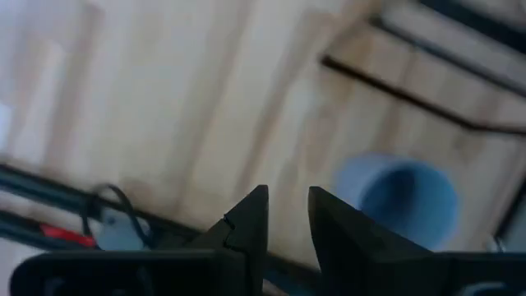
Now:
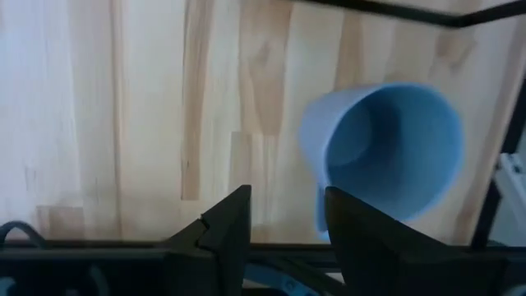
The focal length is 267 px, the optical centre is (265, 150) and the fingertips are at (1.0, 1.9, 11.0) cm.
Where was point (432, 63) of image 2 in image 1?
[449, 151]
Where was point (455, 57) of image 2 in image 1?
[468, 151]
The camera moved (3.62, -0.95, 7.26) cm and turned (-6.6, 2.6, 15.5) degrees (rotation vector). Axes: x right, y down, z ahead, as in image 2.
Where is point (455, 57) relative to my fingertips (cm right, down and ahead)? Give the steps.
In image 1: (468, 151)
Lens distortion: small
Without the rotation = (468, 151) rotated by (6.6, -2.6, -15.5) degrees = (442, 69)
Disparity in x = 442 − 455 = -13 px
Pixels from centre = 442 − 265 = 177 px
Depth = (focal length × move right − pixels from centre × move ahead) ÷ disparity = (267 × 3.62 − 177 × 7.26) ÷ (-13) = (966.54 − 1285.02) ÷ (-13) = -318.48 ÷ (-13) = 24.5 cm
Right of the camera ≈ 17.8 cm
Down from the camera ≈ -8.7 cm
Offset = (right, down, depth) − fingertips = (17.8, -8.7, 24.5) − (1.0, 1.9, 11.0) = (16.8, -10.6, 13.5) cm
Between the fingers? no
